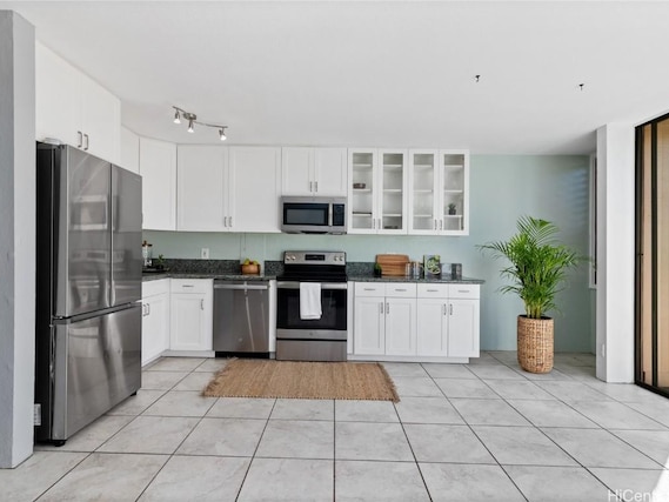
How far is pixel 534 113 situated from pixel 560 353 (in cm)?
285

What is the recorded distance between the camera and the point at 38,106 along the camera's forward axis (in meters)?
2.22

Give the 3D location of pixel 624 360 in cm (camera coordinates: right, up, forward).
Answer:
(261, -98, 354)

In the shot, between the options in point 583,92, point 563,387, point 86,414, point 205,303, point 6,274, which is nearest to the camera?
point 6,274

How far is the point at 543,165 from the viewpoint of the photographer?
4.65 meters

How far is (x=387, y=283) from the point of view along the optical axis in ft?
13.5

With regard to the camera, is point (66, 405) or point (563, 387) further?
point (563, 387)

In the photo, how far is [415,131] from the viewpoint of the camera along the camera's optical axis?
148 inches

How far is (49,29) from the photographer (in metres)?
2.11

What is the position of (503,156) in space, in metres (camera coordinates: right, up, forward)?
(2.01, 1.12, 4.67)

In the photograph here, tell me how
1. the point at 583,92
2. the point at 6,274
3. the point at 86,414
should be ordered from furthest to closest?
1. the point at 583,92
2. the point at 86,414
3. the point at 6,274

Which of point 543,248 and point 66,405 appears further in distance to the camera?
point 543,248

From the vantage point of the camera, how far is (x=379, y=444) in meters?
2.33

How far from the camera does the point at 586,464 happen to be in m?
2.16

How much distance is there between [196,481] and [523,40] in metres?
2.89

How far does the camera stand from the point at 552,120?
11.3 feet

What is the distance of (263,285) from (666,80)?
3.63 metres

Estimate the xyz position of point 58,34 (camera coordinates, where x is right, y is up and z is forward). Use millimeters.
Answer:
(-1539, 1205, 2144)

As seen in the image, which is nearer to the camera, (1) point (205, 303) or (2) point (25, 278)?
(2) point (25, 278)

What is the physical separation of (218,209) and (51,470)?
2838 mm

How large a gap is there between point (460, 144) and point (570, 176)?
5.03 feet

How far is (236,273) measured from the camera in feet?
15.3

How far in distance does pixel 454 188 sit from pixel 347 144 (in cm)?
133
